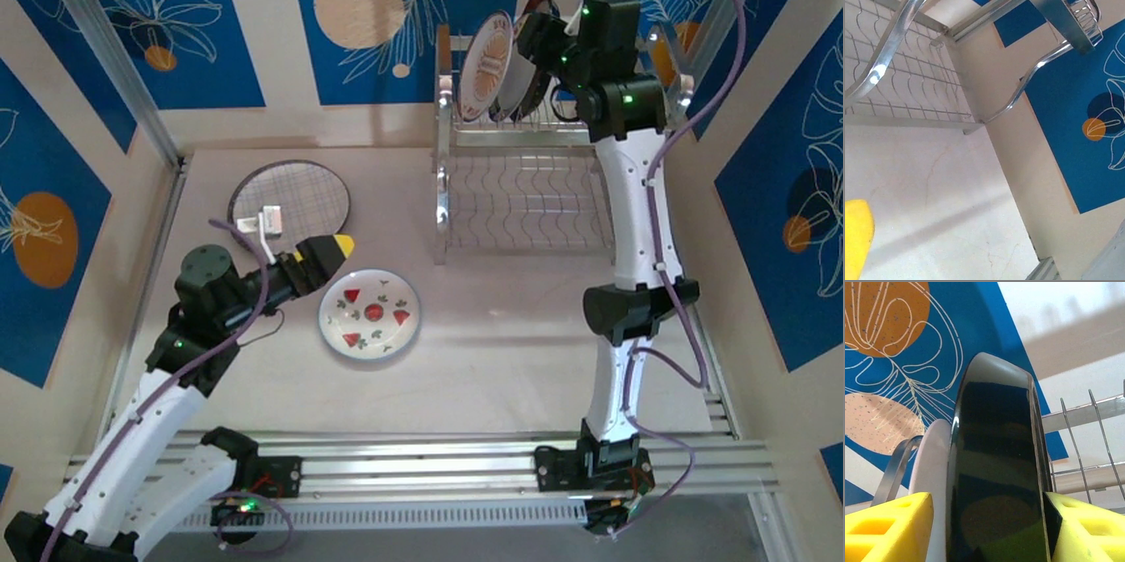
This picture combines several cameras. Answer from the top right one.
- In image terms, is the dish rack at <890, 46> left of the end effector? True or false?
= true
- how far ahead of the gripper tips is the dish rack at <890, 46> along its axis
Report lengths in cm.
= 25.8
